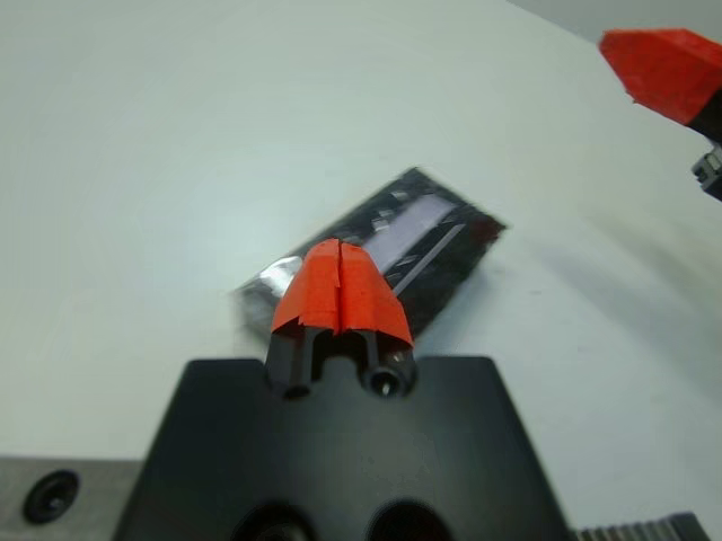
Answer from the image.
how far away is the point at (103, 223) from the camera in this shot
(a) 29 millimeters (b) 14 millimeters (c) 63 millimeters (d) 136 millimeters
d

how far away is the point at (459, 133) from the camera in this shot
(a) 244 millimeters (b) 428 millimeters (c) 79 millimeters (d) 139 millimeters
a

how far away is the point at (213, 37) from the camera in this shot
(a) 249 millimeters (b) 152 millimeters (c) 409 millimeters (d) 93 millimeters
a

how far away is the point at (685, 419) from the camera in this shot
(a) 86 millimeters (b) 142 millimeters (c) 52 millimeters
b

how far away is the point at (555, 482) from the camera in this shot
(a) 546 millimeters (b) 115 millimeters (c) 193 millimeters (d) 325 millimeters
b

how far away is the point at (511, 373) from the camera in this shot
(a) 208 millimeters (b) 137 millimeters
b

